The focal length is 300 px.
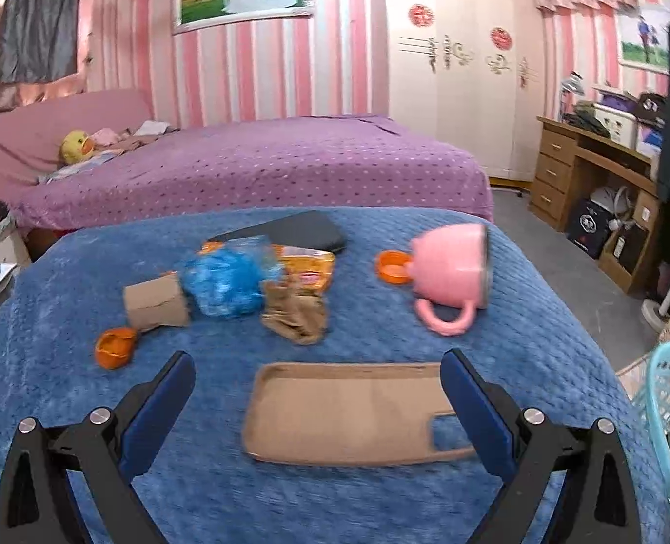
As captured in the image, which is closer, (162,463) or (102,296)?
(162,463)

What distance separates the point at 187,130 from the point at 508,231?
241.6 centimetres

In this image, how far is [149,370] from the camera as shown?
0.643 feet

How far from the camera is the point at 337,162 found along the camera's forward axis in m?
0.894

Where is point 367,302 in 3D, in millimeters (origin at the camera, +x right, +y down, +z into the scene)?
(30, 27, 273)

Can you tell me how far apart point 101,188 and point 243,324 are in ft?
3.411

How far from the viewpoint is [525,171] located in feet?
7.577

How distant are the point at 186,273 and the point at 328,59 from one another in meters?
2.790

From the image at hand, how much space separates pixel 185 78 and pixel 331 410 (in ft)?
10.164

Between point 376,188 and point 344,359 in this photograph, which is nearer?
point 344,359

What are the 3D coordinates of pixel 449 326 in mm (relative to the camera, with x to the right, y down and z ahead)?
(95, 44, 233)

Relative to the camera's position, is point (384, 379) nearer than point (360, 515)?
No

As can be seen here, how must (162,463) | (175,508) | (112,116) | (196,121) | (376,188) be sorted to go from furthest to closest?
(196,121) → (112,116) → (376,188) → (162,463) → (175,508)

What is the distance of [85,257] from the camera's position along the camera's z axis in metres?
0.316

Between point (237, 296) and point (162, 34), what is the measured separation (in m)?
3.198

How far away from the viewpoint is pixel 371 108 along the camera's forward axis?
2535mm

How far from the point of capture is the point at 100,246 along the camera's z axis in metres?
0.336

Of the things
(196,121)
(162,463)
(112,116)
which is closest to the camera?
(162,463)

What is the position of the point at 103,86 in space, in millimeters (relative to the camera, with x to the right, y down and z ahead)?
(-1905, -1565, 1592)

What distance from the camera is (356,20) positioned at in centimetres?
204.2

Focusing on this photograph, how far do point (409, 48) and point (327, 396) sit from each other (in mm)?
2418

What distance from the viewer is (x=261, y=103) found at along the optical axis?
2420 millimetres

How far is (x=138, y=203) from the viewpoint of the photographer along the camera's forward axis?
865 millimetres
